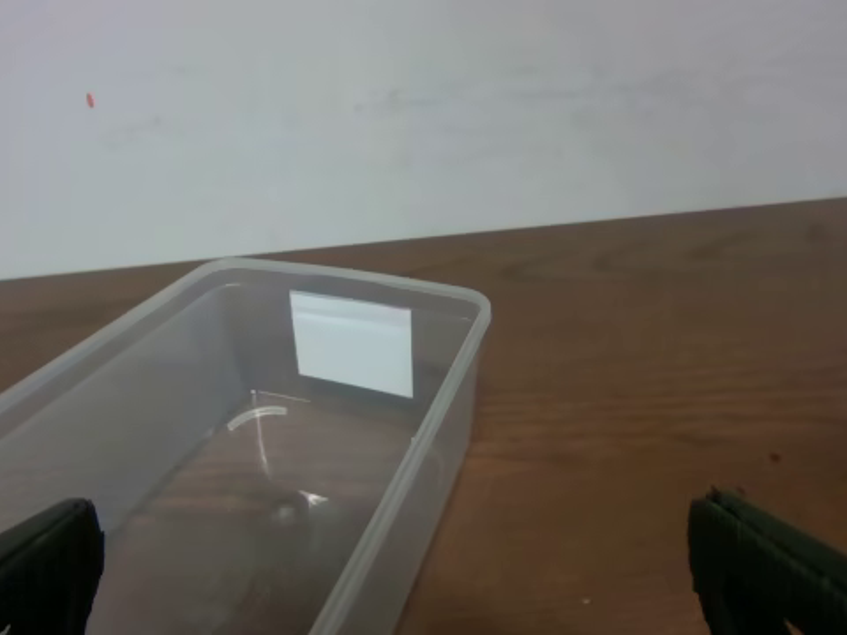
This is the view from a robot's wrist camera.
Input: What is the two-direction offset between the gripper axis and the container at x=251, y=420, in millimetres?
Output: Move 106 millimetres left and 153 millimetres down.
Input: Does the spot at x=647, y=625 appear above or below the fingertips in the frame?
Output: In the frame, the spot at x=647, y=625 is below the fingertips.
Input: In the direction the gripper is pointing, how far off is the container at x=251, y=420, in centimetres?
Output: Estimated 23.6 centimetres.
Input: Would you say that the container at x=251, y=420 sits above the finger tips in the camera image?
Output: Yes.
